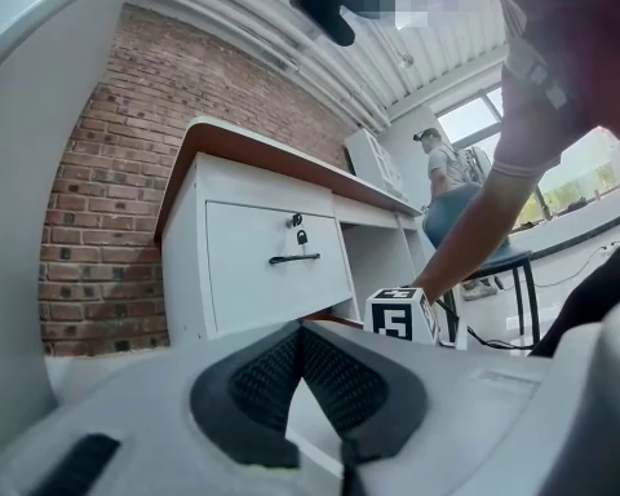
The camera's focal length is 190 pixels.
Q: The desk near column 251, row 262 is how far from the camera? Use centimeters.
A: 27.3
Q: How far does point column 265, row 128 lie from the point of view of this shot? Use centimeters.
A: 116.6
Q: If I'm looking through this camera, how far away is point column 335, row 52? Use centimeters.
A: 165.6
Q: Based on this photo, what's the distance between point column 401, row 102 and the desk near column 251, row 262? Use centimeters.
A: 365.3
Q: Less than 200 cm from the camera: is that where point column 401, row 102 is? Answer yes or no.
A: No.
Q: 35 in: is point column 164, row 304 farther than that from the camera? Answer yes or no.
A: No.
